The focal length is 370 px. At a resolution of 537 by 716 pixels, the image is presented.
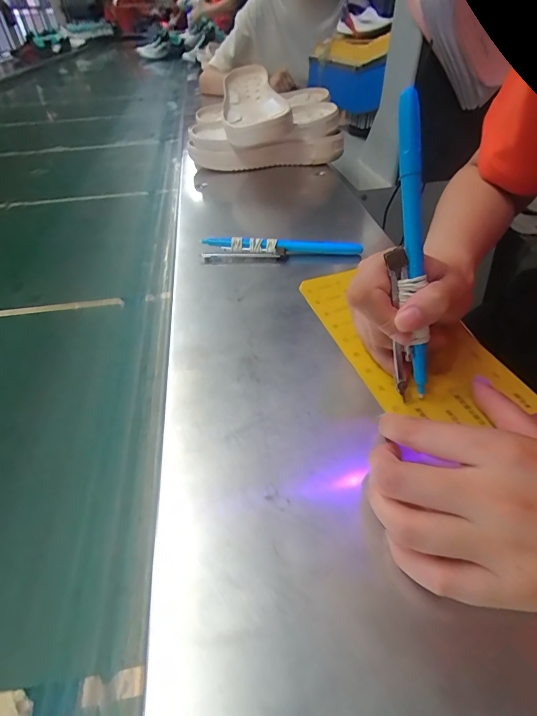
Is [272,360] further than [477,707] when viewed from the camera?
Yes

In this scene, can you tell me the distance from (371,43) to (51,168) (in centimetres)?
65.6

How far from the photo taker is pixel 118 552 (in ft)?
0.69

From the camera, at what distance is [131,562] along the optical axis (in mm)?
204

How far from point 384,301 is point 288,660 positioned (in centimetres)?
17.7

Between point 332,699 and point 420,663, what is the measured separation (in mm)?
39

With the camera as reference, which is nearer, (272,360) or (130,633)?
(130,633)

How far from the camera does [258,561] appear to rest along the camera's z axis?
0.18 meters

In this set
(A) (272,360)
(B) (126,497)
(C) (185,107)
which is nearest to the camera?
(B) (126,497)

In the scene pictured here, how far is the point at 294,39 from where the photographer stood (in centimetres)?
111.1

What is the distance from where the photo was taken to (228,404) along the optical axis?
0.25m

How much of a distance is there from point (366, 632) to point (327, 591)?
2.1cm

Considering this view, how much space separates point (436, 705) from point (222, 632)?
0.09 metres

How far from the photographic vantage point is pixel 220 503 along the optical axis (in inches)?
7.85

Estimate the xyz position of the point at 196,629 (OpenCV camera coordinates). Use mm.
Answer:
(-31, 118, 158)

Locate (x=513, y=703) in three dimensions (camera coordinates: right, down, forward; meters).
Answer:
(0.092, 0.130, 0.137)

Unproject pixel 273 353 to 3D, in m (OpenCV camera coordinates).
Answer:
(0.004, -0.004, 0.286)

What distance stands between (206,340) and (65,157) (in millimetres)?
694

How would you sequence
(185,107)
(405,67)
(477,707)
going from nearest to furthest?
(477,707) → (405,67) → (185,107)

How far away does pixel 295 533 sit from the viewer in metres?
0.18

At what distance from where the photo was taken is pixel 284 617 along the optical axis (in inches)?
6.29

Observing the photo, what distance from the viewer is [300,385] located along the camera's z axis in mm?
258

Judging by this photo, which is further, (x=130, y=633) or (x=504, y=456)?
(x=130, y=633)
